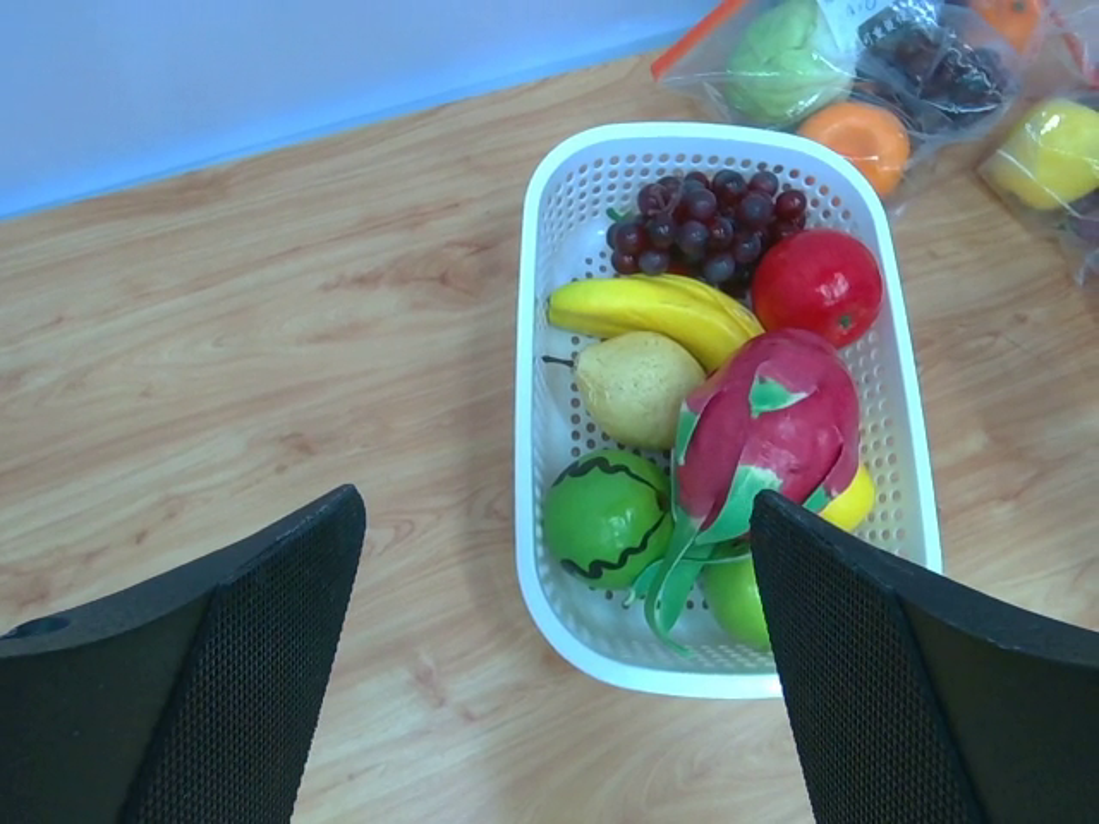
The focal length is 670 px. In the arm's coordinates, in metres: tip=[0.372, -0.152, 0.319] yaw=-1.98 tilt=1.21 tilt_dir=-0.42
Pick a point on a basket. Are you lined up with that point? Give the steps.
Basket: at (596, 170)
Spot straight below the gripper: (536, 595)
Error right in the picture ≈ 0.035 m
Error up in the picture ≈ 0.288 m
Picture right, in the arm's axes = (cos(yaw), sin(yaw)) = (cos(-1.98), sin(-1.98)) = (-0.398, -0.917)
Picture up, in the arm's axes = (-sin(yaw), cos(yaw)) = (0.917, -0.398)
Move = error right × picture right + error up × picture up = 0.035 × (-0.398, -0.917) + 0.288 × (0.917, -0.398) = (0.250, -0.147) m
Target = tip + move = (0.372, -0.152) + (0.250, -0.147) = (0.622, -0.299) m
Distance to move = √(0.250² + (-0.147)²) = 0.290 m
Lined up (within 0.02 m)? 0.290 ≥ 0.02, so no
